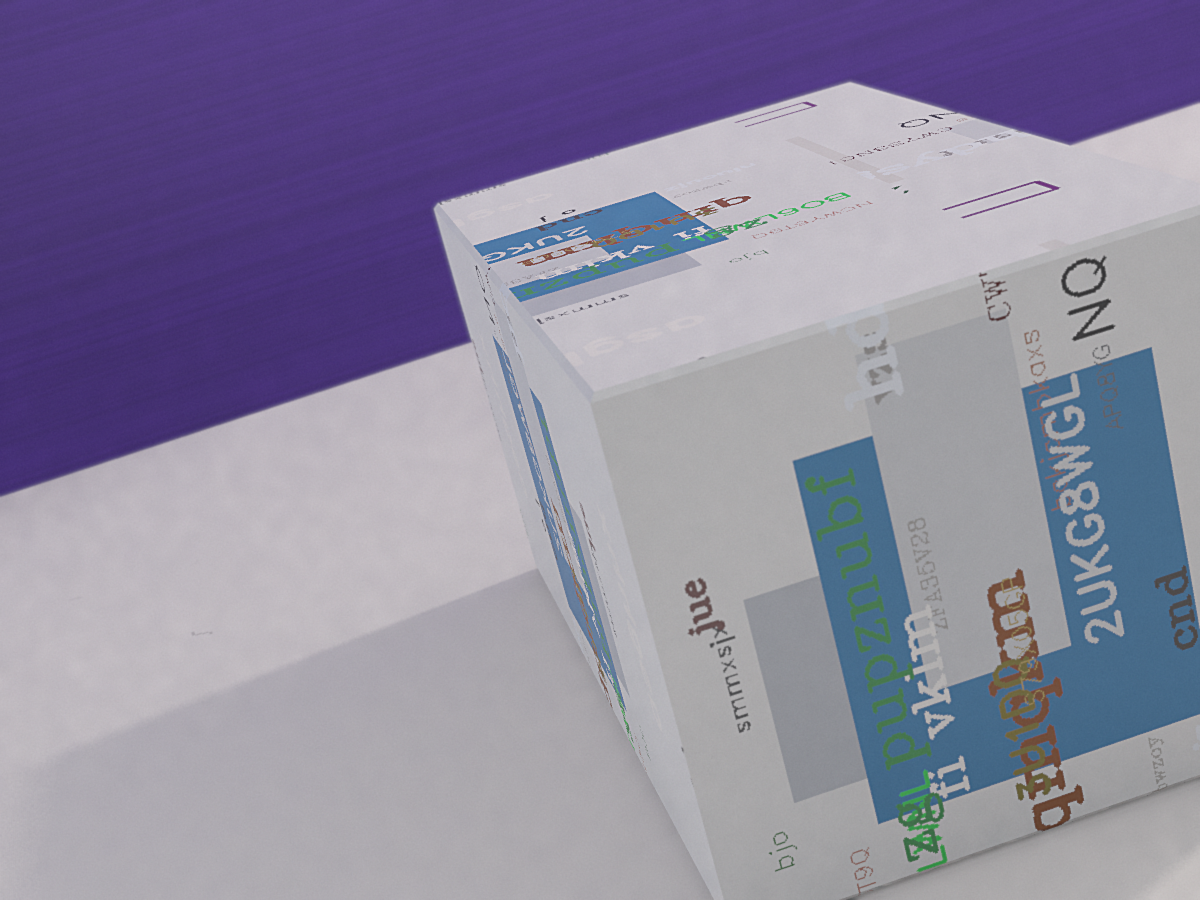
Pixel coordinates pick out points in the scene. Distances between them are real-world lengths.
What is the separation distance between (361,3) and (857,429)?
1.392ft

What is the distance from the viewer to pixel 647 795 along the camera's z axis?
0.25 m

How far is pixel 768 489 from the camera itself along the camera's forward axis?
201mm

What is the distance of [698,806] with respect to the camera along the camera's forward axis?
209mm

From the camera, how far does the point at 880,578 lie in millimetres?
206

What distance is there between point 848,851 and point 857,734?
0.01 meters

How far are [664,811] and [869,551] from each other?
56 millimetres

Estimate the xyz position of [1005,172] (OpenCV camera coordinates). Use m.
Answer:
(0.049, -0.033, 0.237)

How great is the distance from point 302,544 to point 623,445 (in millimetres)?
188

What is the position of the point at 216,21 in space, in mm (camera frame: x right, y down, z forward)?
(-113, -126, 581)

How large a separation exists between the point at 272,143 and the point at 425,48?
55mm

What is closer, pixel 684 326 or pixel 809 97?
pixel 684 326

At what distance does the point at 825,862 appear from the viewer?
214 millimetres

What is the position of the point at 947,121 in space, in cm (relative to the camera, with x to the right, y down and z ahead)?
(4.8, -4.5, 27.2)

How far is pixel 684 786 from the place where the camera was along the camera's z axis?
0.709 ft

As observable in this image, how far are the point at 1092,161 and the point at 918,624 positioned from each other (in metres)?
0.06

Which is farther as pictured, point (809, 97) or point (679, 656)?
point (809, 97)

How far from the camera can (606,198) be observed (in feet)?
0.92

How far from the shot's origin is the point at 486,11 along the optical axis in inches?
23.76

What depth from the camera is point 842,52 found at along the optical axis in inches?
25.20
